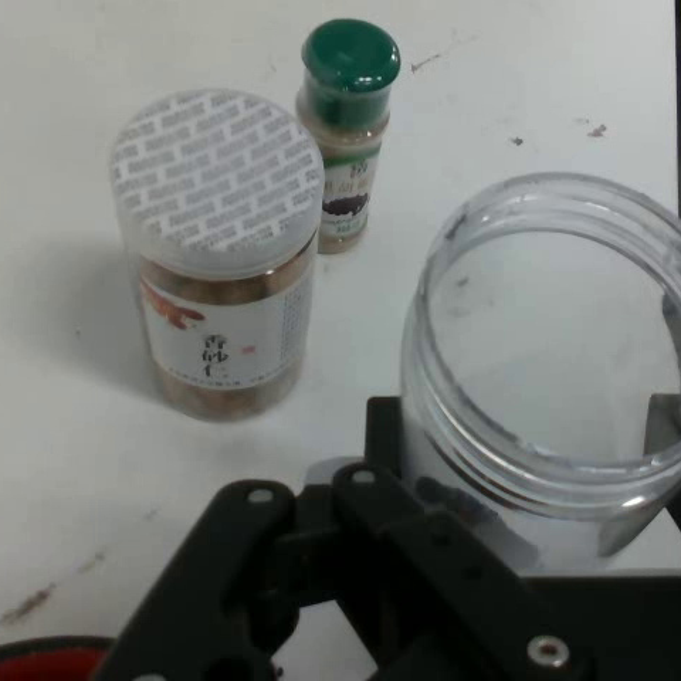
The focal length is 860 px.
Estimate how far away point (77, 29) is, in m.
0.443
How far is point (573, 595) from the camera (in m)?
0.116
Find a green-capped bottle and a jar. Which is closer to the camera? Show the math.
Green-capped bottle: pixel (351, 57), depth ≈ 31.6 cm
Jar: pixel (217, 173), depth ≈ 26.0 cm
Compare the depths: 26.0 < 31.6
Closer: jar
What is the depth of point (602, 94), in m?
0.475
